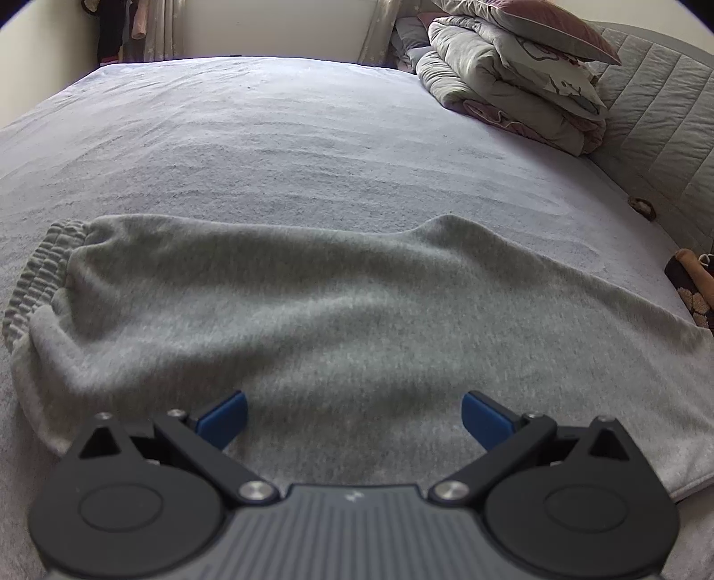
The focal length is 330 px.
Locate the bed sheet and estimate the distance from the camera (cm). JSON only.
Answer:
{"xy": [286, 134], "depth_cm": 41.2}

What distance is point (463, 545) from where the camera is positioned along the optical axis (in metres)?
0.045

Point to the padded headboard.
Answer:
(661, 134)

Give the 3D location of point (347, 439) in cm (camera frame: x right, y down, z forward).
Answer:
(-0.3, 6.0, 15.2)

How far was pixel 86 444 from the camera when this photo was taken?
0.063 meters

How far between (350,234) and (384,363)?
0.103 meters

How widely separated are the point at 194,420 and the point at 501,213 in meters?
0.387

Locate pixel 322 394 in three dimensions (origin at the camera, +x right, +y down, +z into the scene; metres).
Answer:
(-0.015, 0.040, 0.160)

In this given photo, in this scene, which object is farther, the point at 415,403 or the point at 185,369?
the point at 415,403

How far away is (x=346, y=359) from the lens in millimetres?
178

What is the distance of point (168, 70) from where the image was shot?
79.7 cm

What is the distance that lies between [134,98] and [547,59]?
3.374 ft

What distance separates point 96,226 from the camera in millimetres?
160

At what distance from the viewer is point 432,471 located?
15.0 centimetres

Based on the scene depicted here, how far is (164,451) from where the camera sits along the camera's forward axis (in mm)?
80

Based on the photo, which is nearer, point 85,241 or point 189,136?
point 85,241

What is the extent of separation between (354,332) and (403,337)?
30 mm

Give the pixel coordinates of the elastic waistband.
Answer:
(40, 272)

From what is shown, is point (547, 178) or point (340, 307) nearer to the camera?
point (340, 307)

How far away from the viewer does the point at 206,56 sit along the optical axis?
1.647 m
